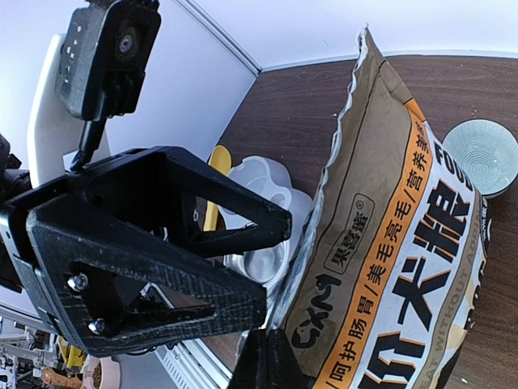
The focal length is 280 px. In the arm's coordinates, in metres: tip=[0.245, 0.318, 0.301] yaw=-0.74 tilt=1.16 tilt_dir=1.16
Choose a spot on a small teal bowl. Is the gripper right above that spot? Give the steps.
Small teal bowl: pixel (482, 146)
Going straight down, the gripper lands at: (267, 339)
Gap right in the picture ≈ 0.180 m
Gap up in the picture ≈ 0.205 m
Picture right, in the arm's axes = (cos(yaw), sin(yaw)) = (cos(-0.74), sin(-0.74)) = (0.738, -0.674)
Picture up, in the arm's axes = (-sin(yaw), cos(yaw)) = (0.674, 0.738)
Move = gap right * picture right + gap up * picture up = 0.180 * (0.738, -0.674) + 0.205 * (0.674, 0.738) = (0.271, 0.030) m
Target = tip + move = (0.245, 0.318) + (0.271, 0.030) = (0.516, 0.348) m
Length of the move = sqrt(0.271^2 + 0.030^2) = 0.273 m
Lined up (within 0.02 m)? 0.273 >= 0.02, so no
